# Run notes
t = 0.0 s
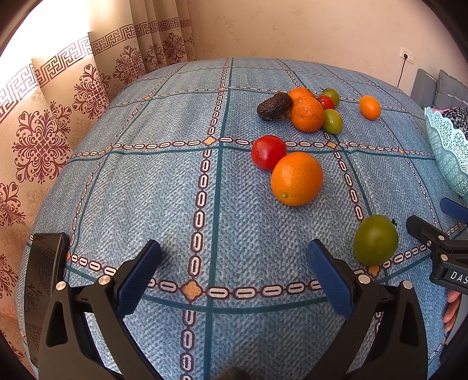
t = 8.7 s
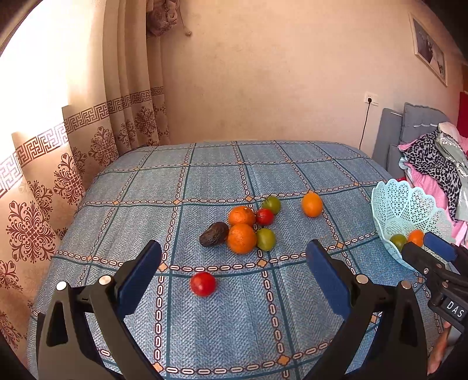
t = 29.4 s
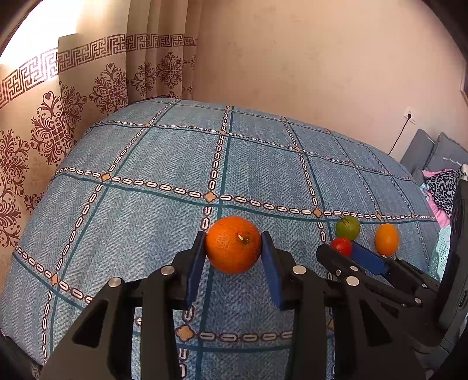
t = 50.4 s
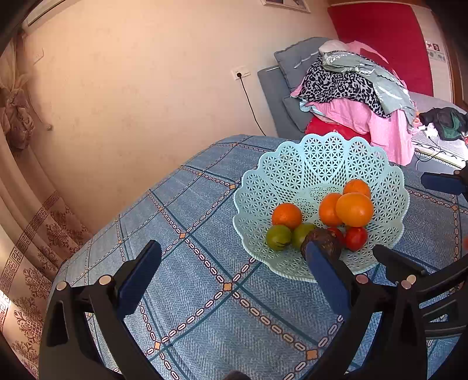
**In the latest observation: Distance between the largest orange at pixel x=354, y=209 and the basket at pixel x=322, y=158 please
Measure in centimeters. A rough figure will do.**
approximately 13 centimetres

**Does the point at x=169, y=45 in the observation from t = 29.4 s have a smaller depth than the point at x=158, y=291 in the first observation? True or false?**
false

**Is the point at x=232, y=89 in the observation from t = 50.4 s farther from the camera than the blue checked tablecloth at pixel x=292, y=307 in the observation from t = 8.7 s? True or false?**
true

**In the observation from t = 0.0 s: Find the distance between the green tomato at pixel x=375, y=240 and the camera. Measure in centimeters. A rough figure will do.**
approximately 8 centimetres

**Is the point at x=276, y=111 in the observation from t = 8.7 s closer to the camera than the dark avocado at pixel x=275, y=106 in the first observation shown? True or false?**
false

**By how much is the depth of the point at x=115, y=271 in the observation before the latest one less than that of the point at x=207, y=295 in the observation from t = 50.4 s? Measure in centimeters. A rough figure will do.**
8 centimetres

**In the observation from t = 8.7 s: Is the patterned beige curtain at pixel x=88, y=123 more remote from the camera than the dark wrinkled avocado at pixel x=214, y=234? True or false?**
true

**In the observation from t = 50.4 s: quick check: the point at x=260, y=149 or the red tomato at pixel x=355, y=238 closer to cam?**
the red tomato at pixel x=355, y=238

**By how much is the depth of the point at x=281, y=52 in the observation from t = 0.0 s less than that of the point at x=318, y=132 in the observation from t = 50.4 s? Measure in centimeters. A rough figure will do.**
41 centimetres

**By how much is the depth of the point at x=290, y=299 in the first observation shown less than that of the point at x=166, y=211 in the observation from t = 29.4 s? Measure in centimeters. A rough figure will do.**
7 centimetres

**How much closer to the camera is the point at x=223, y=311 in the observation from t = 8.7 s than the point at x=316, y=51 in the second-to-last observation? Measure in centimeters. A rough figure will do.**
50 centimetres

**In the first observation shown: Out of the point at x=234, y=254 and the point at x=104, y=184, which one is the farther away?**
the point at x=104, y=184

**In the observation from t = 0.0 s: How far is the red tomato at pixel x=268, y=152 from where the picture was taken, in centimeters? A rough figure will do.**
approximately 13 centimetres

